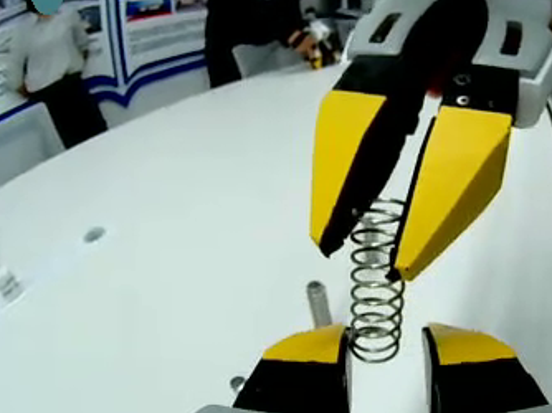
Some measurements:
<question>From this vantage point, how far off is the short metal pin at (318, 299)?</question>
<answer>Looks like 27.0 cm.</answer>
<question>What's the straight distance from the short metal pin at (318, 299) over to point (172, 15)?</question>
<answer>254.2 cm or so.</answer>
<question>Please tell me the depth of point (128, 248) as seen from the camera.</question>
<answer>The camera is 45.5 cm from point (128, 248).</answer>
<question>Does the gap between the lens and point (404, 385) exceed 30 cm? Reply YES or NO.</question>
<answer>NO</answer>
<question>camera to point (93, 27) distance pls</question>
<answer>180.5 cm, roughly.</answer>
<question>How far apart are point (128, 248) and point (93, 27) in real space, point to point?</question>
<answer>About 202.5 cm apart.</answer>
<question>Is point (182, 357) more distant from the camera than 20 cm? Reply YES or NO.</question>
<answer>YES</answer>
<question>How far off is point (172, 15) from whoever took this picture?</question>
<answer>It's roughly 221.4 cm from the lens.</answer>
